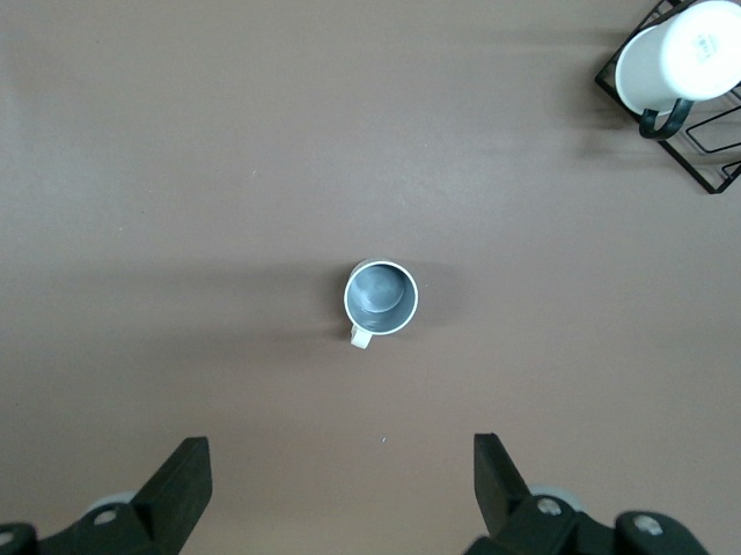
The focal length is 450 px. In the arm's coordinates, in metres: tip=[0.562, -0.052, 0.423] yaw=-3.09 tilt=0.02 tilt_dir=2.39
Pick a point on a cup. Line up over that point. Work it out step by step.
Cup: pixel (382, 295)
Spot straight below the gripper: (357, 283)
Offset right in the picture ≈ 0.032 m
Offset up in the picture ≈ -0.017 m
Picture right, in the arm's axes = (cos(yaw), sin(yaw)) = (cos(-3.09), sin(-3.09)) = (-0.999, -0.052)
Picture up, in the arm's axes = (-sin(yaw), cos(yaw)) = (0.052, -0.999)
Move = offset right × picture right + offset up × picture up = 0.032 × (-0.999, -0.052) + (-0.017) × (0.052, -0.999) = (-0.033, 0.015) m
Target = tip + move = (0.562, -0.052) + (-0.033, 0.015) = (0.529, -0.037) m
Length of the move = √((-0.033)² + 0.015²) = 0.036 m
Already lined up (within 0.02 m)? 0.036 ≥ 0.02, so no
